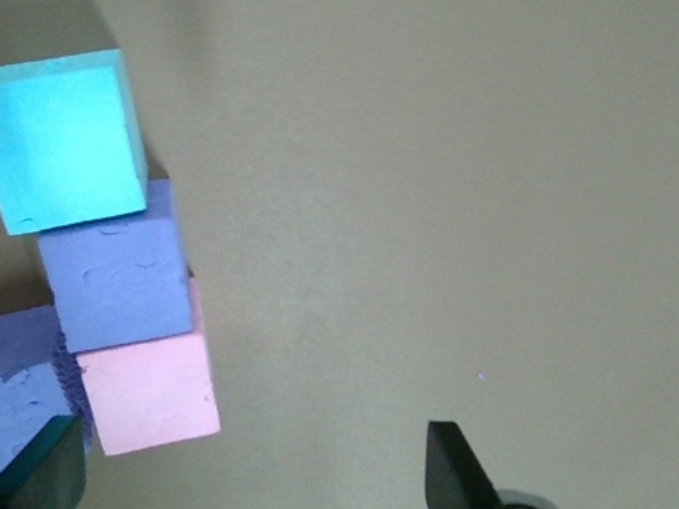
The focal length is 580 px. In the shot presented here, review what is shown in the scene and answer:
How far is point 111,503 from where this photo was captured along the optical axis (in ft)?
1.240

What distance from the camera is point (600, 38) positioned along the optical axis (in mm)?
333

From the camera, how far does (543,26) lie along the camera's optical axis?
0.320 meters

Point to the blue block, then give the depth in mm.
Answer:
[54, 141], 216 mm

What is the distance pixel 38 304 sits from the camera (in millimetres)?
306

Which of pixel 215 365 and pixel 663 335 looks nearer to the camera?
pixel 215 365

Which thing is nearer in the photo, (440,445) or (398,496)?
(440,445)

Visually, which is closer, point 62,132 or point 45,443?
point 45,443

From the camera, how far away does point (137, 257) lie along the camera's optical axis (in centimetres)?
24.7

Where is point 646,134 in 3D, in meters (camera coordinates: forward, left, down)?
(0.370, -0.189, -0.075)

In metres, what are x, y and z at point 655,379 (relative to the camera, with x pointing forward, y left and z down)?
(0.473, -0.244, 0.096)

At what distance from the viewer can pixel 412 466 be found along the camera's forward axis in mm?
440

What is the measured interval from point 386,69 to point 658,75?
0.563 feet

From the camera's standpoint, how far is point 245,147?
11.86 inches

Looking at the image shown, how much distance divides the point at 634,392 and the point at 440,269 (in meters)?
0.218

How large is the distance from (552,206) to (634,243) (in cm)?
7.6

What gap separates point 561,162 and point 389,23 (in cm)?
14.1

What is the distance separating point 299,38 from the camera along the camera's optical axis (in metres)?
0.285
